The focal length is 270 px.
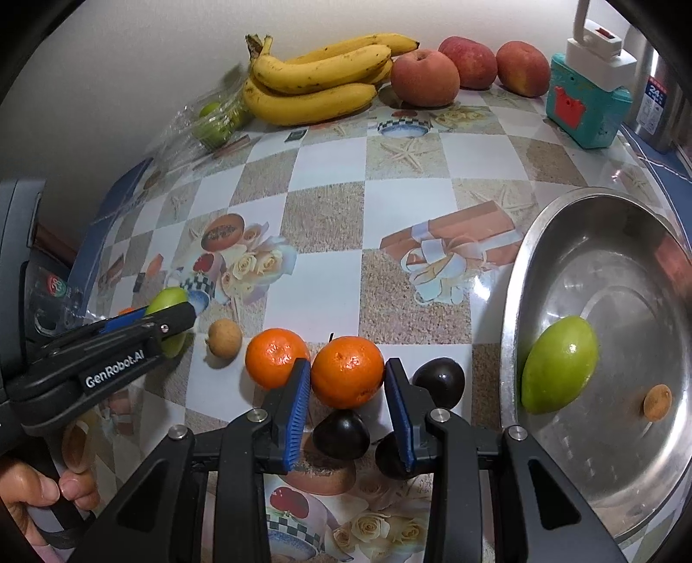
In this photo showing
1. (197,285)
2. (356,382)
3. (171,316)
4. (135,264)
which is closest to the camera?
(356,382)

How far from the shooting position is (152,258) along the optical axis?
0.806 feet

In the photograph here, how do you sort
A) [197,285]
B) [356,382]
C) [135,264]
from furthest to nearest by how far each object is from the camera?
[135,264], [197,285], [356,382]

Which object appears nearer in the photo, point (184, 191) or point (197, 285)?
point (197, 285)

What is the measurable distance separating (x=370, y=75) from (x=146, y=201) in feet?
1.176

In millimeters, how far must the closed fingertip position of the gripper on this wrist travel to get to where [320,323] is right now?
43

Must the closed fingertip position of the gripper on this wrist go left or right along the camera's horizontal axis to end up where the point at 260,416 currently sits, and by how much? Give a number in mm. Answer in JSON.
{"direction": "left", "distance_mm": 28}

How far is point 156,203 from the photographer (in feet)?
0.943

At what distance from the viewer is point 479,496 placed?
4.3cm

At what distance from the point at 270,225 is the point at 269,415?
0.163 meters

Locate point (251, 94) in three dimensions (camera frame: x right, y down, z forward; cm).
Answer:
(-11.3, -24.6, 23.7)

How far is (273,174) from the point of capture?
0.225 meters

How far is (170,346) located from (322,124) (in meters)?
0.258

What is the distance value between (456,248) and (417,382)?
8.7cm

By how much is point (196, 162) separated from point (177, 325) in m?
0.283

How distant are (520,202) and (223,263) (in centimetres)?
23.8

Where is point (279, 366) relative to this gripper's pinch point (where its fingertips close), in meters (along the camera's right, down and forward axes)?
(-0.035, -0.001, 0.002)

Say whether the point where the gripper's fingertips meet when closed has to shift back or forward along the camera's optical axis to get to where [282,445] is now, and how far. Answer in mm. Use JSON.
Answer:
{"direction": "back", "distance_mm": 62}

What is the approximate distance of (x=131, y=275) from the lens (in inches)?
9.88

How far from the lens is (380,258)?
0.166m

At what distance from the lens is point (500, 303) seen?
13.7 cm

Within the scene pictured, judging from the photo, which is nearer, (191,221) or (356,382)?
(356,382)

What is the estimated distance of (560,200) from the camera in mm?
113

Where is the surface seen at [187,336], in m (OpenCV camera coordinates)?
(-0.130, 0.032, 0.191)

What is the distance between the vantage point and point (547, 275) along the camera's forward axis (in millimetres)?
123

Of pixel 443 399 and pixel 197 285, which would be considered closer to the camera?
pixel 443 399

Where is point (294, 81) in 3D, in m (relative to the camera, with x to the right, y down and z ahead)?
(-0.053, -0.228, 0.207)
